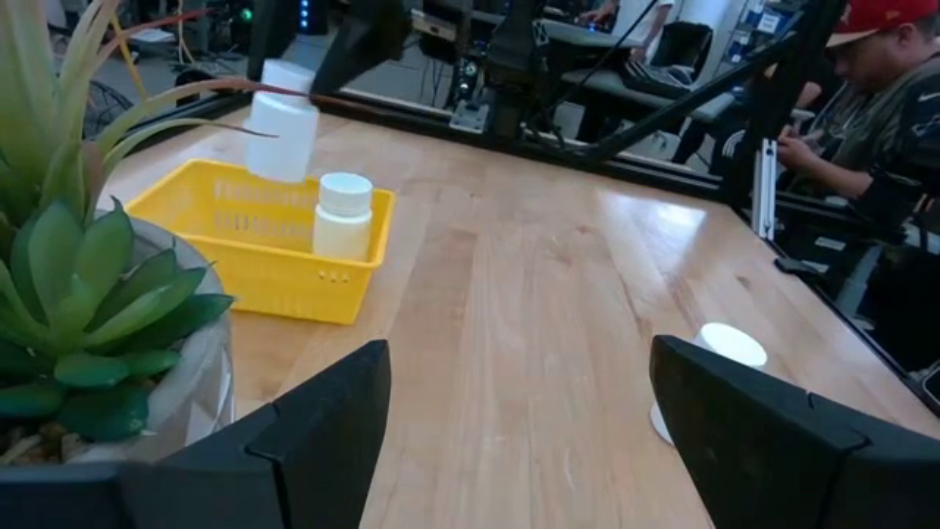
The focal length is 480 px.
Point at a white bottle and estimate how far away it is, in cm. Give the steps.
Location: (344, 207)
Endpoints: (316, 213), (370, 218)
Size in pixels = sqrt((370 - 316)**2 + (218 - 213)**2) = 54 px
Physical size ~ 3.7 cm
Distance = focal length * physical size / size in pixels = 480 * 3.7 / 54 = 32.9 cm
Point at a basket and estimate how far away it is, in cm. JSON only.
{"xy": [240, 213], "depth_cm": 35.8}
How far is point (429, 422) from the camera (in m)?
0.26
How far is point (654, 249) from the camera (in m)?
0.52
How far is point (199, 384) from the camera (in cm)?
10.6
